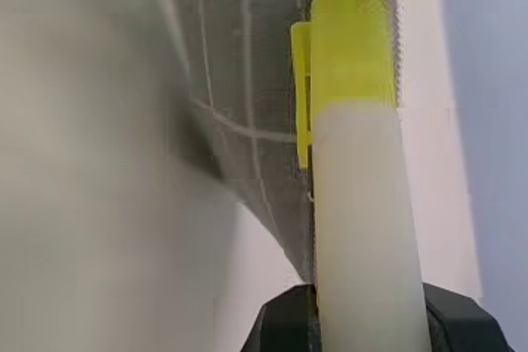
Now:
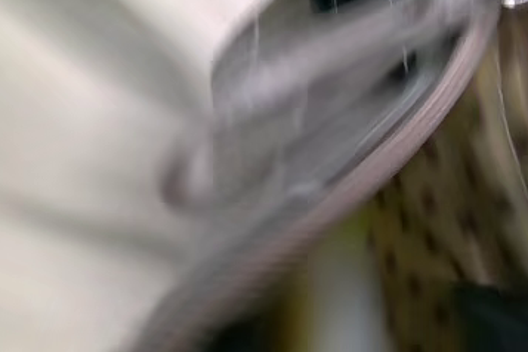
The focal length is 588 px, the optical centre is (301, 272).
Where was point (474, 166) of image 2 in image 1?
moved
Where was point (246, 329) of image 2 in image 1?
moved
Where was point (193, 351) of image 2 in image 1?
on the gripper
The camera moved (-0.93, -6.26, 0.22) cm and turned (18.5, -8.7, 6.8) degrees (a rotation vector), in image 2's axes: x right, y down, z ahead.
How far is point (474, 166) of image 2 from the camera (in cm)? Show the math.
Match in image 1: it moved, so can't triangulate
Depth by eye ≈ 8.8 cm
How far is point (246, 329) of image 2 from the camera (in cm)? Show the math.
Match in image 1: it moved, so can't triangulate
Depth by eye ≈ 8.3 cm
